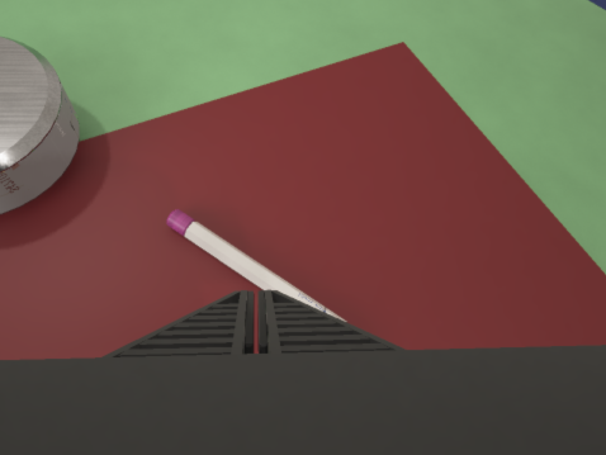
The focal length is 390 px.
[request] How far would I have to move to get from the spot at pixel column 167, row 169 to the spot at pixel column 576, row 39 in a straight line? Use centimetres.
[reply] Going straight from the spot at pixel column 167, row 169 to the spot at pixel column 576, row 39 covers 31.5 centimetres.
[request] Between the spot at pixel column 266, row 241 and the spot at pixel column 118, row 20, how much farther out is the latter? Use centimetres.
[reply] Compared with the spot at pixel column 266, row 241, the spot at pixel column 118, row 20 is farther from the lens by 3.8 centimetres.
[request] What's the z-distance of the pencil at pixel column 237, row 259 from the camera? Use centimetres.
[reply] The pencil at pixel column 237, row 259 has a depth from the camera of 17.3 centimetres.
